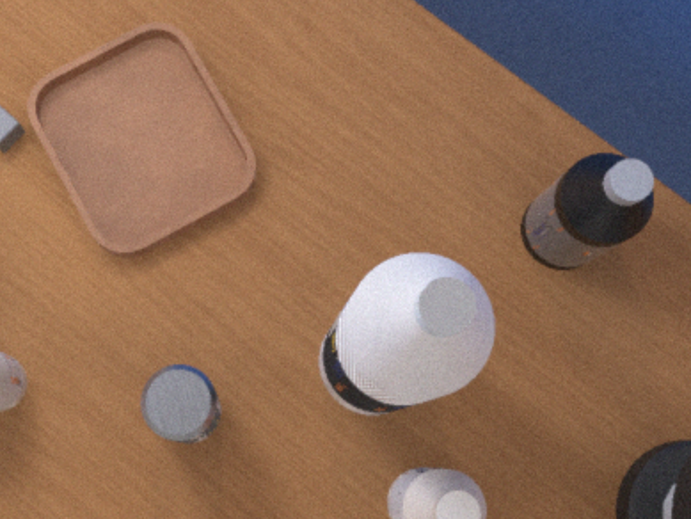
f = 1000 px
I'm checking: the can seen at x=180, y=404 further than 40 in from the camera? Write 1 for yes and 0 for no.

0

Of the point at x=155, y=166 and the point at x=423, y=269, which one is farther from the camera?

the point at x=155, y=166

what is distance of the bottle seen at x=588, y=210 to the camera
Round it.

29 in

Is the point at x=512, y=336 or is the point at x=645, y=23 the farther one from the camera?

the point at x=645, y=23

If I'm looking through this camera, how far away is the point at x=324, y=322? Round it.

33 in

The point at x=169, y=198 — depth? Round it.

33 in

